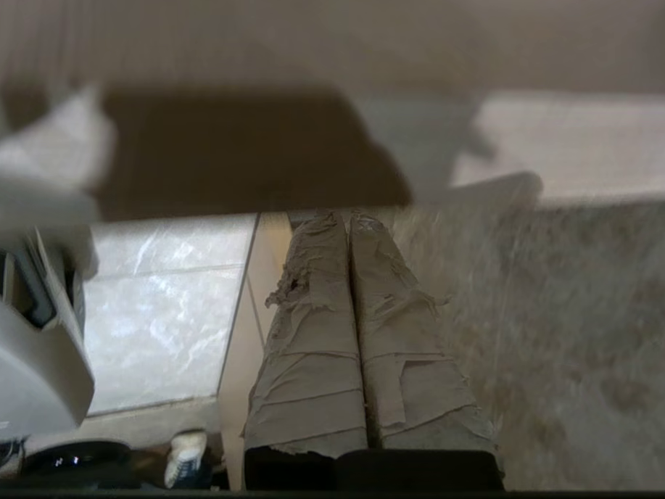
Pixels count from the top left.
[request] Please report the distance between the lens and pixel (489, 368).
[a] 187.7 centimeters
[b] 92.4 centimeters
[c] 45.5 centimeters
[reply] c
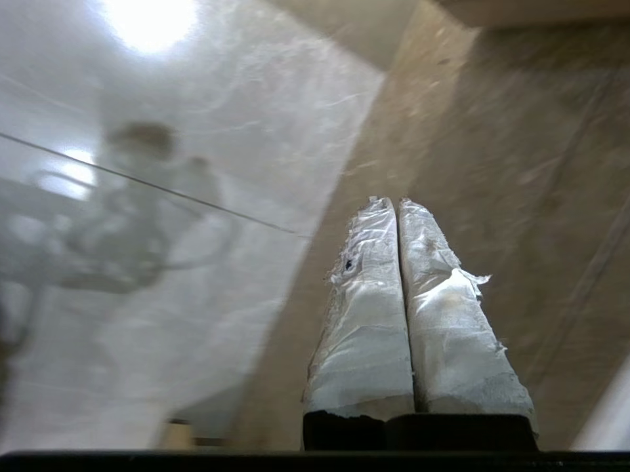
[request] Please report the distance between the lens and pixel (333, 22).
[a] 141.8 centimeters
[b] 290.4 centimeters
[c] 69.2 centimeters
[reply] c
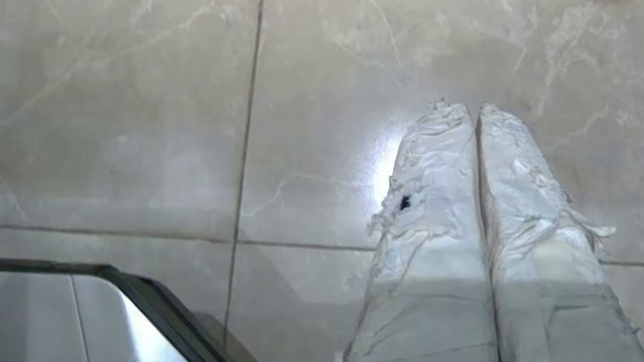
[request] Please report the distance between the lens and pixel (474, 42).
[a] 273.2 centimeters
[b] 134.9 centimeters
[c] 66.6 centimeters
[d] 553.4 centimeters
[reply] c
